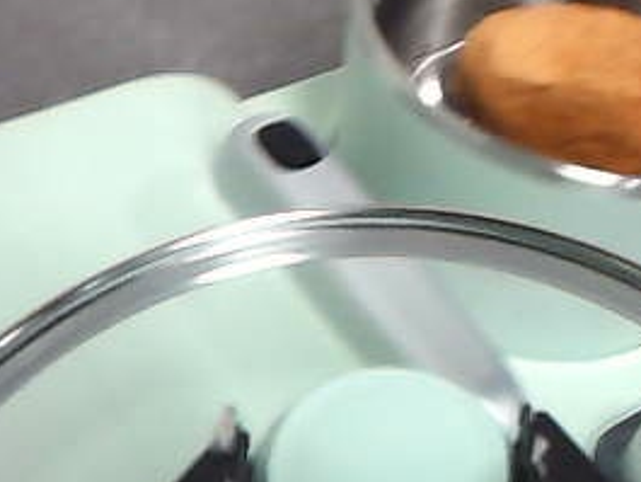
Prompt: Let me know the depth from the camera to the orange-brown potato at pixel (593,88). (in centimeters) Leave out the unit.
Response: 35

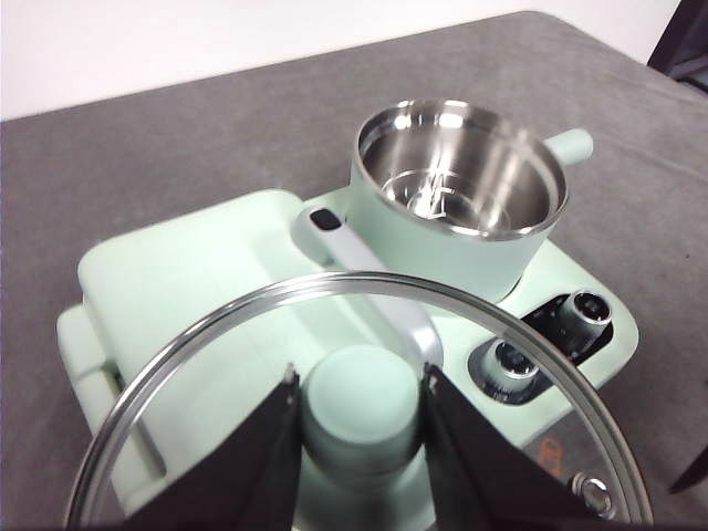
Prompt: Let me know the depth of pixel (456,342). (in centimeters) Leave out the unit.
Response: 36

